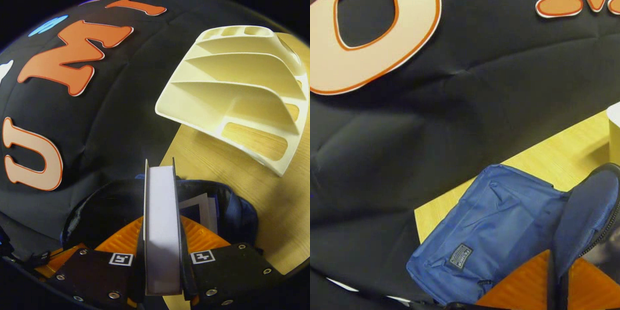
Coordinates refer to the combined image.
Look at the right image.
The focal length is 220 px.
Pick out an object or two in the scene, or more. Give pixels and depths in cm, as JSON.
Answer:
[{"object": "wooden table", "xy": [565, 154], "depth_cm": 53.3}, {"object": "blue schoolbag", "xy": [498, 234], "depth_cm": 34.7}]

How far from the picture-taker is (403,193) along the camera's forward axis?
0.511 meters

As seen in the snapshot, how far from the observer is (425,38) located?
291 millimetres

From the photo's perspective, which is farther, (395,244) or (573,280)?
(395,244)

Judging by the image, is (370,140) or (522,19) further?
(370,140)

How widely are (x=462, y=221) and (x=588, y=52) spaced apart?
1.722 feet

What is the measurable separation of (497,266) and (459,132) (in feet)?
1.016

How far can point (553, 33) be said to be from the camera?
350 millimetres

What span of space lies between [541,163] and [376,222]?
483 millimetres

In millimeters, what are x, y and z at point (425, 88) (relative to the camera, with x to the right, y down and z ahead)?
(-80, -131, 365)

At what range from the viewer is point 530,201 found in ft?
1.200

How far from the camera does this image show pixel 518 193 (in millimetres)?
390

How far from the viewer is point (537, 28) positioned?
33.5 centimetres

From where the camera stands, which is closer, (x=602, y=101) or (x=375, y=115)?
(x=375, y=115)

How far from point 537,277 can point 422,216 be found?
0.510 metres

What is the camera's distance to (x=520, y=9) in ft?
0.969

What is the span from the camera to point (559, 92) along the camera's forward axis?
47.8 centimetres

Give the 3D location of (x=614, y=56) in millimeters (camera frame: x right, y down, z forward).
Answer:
(388, -334, 435)
